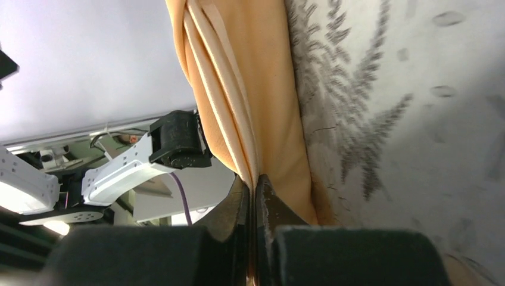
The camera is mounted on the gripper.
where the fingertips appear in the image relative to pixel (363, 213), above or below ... above
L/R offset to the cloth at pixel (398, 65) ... right 42 millimetres
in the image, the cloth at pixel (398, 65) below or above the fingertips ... above
